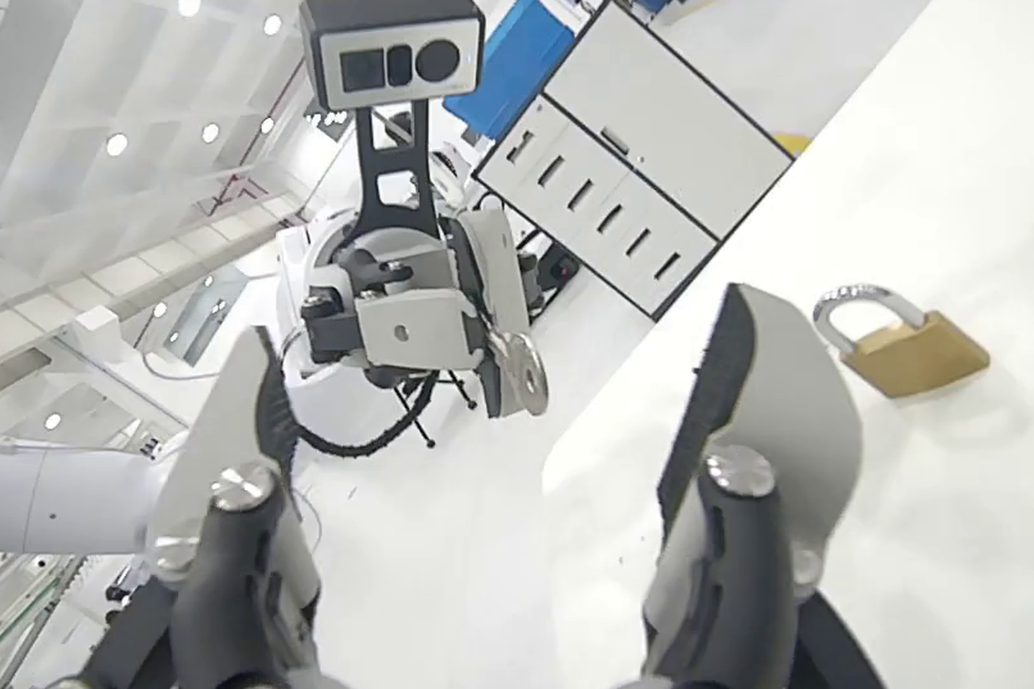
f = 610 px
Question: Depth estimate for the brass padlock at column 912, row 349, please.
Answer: Looks like 9.7in.

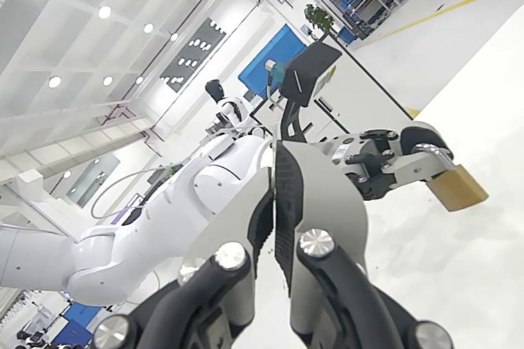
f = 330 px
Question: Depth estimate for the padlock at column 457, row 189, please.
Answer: Looks like 11.3in.

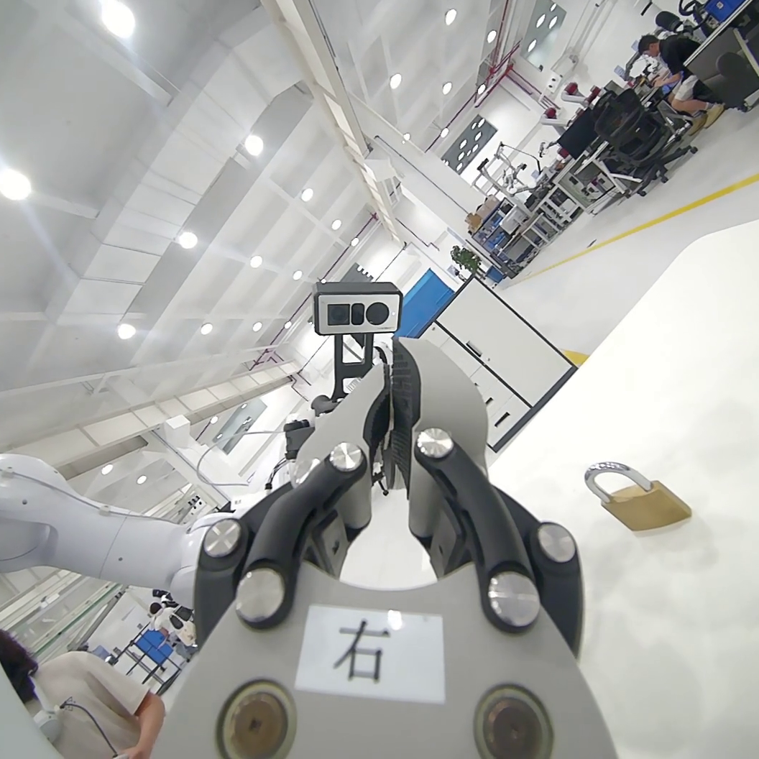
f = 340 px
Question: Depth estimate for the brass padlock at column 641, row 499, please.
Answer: Looks like 8.9in.

